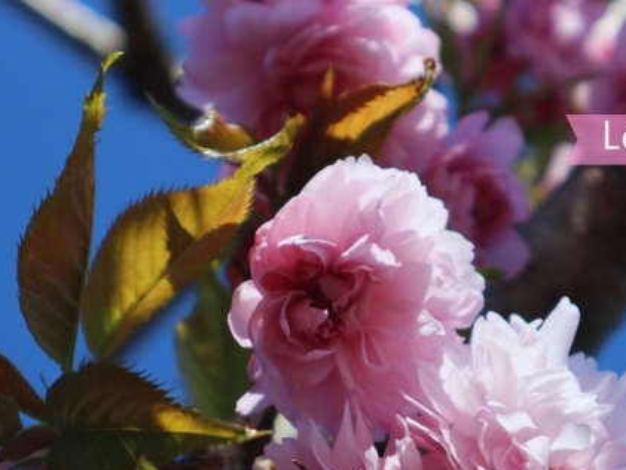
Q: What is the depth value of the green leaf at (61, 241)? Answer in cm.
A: ~29.4 cm.
